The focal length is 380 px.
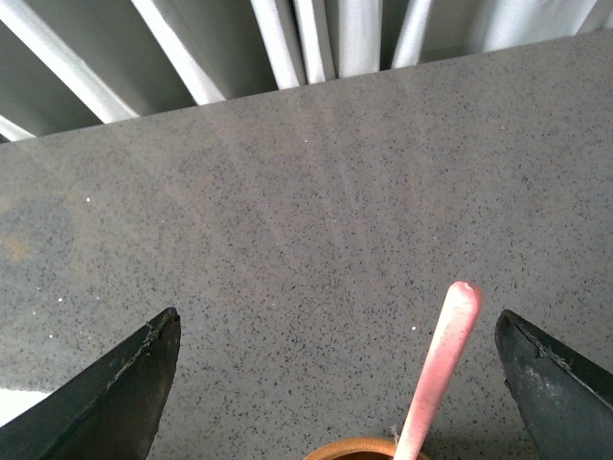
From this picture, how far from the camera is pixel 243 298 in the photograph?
1.051 ft

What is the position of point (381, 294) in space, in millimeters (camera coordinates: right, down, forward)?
(59, 47, 297)

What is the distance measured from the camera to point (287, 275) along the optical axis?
322mm

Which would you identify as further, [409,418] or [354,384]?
[354,384]

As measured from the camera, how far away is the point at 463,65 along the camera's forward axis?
38.9cm

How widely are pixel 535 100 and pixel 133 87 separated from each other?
42.5cm

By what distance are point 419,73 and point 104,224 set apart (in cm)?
36.3

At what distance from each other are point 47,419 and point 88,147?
471mm

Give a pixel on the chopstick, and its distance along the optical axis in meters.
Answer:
(437, 369), 0.094 meters

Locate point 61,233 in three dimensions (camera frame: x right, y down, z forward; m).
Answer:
(-0.259, 0.000, 0.400)

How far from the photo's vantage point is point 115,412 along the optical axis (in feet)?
0.23

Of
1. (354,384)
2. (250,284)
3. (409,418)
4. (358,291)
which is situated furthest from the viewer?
(250,284)

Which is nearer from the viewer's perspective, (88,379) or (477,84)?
(88,379)

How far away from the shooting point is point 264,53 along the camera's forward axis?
42.0 cm

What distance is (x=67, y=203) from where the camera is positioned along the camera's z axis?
16.51 inches

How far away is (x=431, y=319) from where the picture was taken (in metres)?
0.28

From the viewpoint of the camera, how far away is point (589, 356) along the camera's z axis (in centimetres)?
24.9

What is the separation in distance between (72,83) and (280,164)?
0.838 ft
